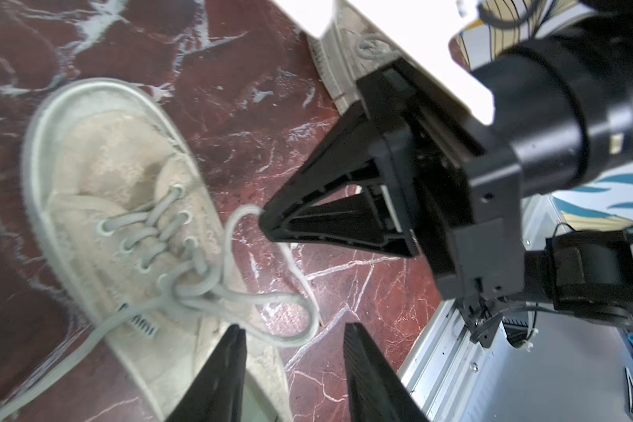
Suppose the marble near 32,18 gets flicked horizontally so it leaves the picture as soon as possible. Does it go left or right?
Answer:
Left
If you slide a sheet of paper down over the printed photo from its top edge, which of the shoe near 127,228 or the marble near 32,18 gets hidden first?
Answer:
The marble
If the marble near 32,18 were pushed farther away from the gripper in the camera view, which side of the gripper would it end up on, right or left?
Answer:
Left
